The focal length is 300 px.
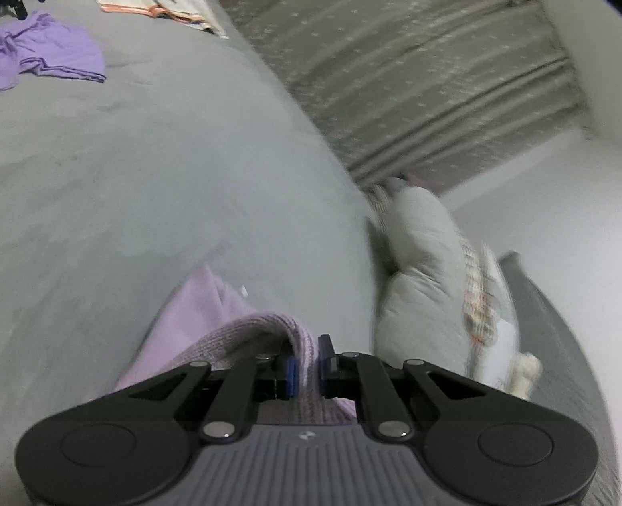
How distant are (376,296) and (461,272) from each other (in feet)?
0.88

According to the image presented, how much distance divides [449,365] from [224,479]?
68.1 cm

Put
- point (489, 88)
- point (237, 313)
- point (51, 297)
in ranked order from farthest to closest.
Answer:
point (489, 88)
point (237, 313)
point (51, 297)

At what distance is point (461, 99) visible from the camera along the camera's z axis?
187.0 centimetres

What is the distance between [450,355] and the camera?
610 millimetres

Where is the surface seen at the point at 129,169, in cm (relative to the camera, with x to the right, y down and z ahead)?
(-23.1, -11.1, 32.0)

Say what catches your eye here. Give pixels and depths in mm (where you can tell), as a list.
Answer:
- grey bed sheet [153, 174]: 356 mm
- lilac knitted garment [249, 331]

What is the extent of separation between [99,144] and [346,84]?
2093 mm

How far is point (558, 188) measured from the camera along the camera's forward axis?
1.65 metres

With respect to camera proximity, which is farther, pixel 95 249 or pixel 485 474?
pixel 95 249

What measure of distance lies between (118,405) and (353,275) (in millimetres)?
755

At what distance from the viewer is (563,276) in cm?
120.8

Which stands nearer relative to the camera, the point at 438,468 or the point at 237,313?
the point at 438,468

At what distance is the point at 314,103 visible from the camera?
209.4 centimetres

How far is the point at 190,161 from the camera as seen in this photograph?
1.433 feet

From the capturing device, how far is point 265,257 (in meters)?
0.49

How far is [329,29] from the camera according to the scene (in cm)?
175.3

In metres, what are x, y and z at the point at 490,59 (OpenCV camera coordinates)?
(1.368, -1.508, 1.625)
